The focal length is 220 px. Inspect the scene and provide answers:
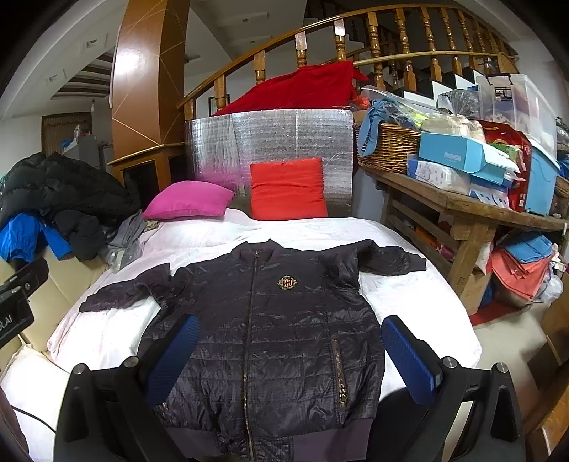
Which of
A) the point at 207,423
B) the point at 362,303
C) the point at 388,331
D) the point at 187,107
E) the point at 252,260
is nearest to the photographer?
the point at 388,331

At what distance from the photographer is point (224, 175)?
4.054ft

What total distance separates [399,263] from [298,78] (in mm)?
1128

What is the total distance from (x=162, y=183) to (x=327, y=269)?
102.5 cm

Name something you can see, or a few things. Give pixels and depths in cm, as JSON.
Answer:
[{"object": "red pillow", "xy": [288, 188], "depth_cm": 112.3}, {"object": "pink pillow", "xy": [189, 199], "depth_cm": 84.7}, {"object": "dark quilted jacket", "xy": [270, 331], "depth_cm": 42.4}, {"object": "white-covered bed", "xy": [409, 302], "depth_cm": 48.6}, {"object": "silver foil panel", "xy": [270, 142], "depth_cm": 115.0}, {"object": "cluttered wooden table", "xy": [473, 213], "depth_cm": 48.4}]

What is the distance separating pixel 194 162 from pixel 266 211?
0.588 metres

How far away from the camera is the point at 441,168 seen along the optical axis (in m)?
0.535

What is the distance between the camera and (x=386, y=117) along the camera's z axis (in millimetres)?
713

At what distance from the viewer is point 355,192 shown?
129.5 cm

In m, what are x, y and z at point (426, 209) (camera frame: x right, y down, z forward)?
(0.738, -0.218, 0.982)

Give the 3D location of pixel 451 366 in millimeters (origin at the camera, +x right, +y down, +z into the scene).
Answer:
(66, 47, 60)

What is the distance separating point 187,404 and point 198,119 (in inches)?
52.61

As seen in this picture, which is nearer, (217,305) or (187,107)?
(217,305)

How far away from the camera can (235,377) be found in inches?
13.21

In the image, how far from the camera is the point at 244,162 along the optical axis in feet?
3.953

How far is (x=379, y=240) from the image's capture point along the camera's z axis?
80.9 cm

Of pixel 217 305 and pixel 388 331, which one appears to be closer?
pixel 388 331

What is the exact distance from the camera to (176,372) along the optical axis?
0.081 metres
